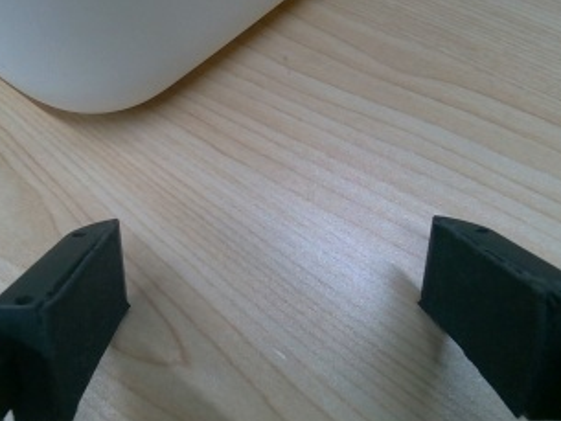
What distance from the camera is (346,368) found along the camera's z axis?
10.1 centimetres

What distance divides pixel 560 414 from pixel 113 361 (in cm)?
9.0

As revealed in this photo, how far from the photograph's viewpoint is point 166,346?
0.324 feet

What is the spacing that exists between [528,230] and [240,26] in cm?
11.6

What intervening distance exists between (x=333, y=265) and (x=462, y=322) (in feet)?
0.13

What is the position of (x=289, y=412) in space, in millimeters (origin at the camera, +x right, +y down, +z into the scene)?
(2, 48, 94)

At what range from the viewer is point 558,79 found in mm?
158

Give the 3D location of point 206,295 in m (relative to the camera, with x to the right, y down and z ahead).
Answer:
(-0.020, 0.023, 0.106)

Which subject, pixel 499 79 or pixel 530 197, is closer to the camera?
pixel 530 197

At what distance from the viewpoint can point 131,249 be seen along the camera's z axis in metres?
0.11

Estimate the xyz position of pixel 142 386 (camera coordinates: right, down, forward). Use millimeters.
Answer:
(-33, 43, 93)

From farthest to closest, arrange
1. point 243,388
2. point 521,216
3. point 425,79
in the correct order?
point 425,79
point 521,216
point 243,388

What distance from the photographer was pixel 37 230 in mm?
111

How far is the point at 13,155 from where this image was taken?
0.402ft

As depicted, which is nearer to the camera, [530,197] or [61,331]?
[61,331]

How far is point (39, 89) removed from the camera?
11.5 cm

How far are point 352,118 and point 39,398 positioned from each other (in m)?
0.12

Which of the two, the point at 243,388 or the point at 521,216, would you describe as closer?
the point at 243,388

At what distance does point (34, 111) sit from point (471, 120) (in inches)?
6.01

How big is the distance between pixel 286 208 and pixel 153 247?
0.133 ft

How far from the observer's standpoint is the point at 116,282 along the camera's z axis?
0.269ft

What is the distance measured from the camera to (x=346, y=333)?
105 millimetres

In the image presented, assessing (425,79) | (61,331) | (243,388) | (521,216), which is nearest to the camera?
(61,331)
